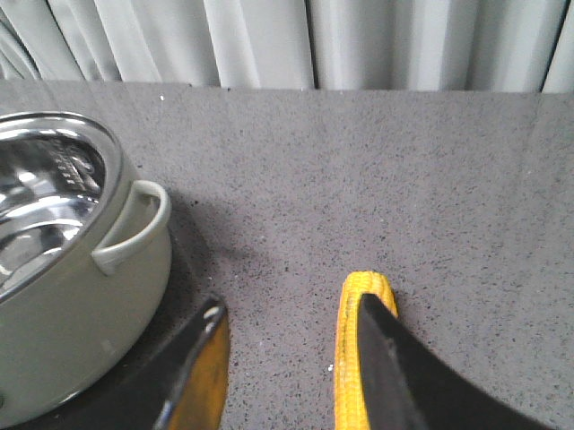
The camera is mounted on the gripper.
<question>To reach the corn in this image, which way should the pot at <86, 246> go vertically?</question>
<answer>down</answer>
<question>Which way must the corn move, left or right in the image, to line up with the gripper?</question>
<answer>left</answer>
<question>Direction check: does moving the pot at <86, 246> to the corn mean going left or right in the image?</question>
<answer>right</answer>
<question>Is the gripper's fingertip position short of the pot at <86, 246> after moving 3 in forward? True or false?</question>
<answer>true</answer>
